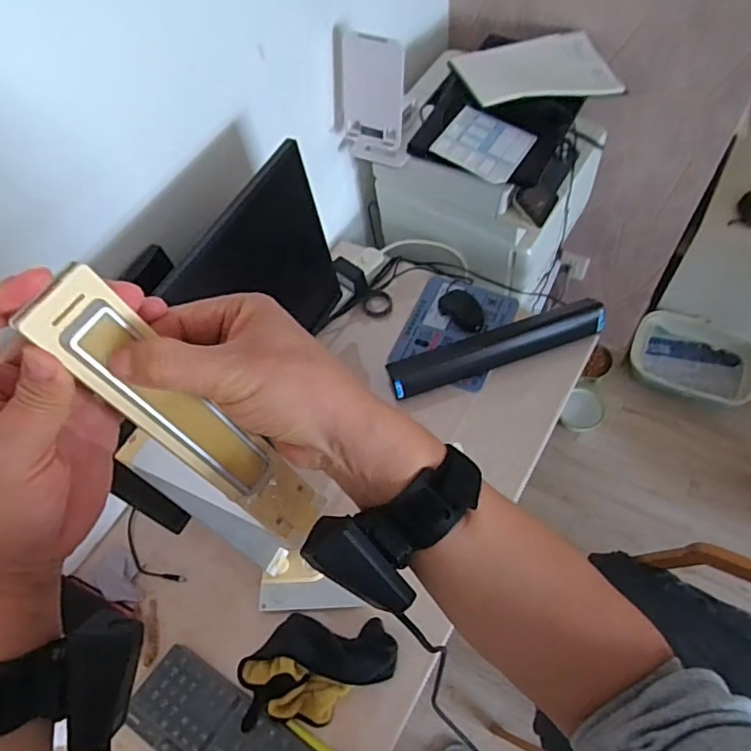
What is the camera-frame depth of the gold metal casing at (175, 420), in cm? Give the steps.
Opposite edges: (40, 293), (321, 514)
Actual size across the line of sight ≈ 21.4 cm
Apparent size = √((321 − 40)² + (514 − 293)²) = 357 px
Focal length ≈ 540 px
Depth = focal length × actual size / apparent size = 540 × 21.4 / 357 = 32.4 cm
